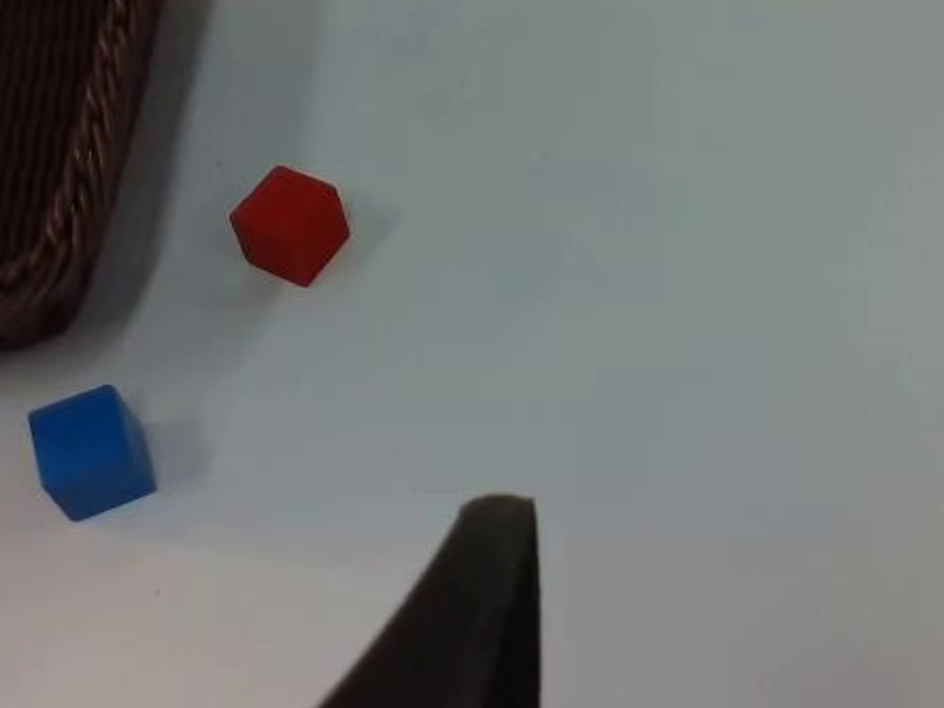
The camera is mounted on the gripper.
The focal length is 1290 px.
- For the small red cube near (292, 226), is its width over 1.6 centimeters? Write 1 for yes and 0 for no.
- 1
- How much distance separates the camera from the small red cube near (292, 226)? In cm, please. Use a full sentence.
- Along the camera's viewing axis, the small red cube near (292, 226) is 47.9 centimeters out.
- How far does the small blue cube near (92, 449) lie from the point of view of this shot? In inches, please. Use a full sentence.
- The small blue cube near (92, 449) lies at roughly 16.4 inches from the camera.
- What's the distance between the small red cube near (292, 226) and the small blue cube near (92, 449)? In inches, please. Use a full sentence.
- The small blue cube near (92, 449) lies at a distance from the small red cube near (292, 226) of about 4.2 inches.
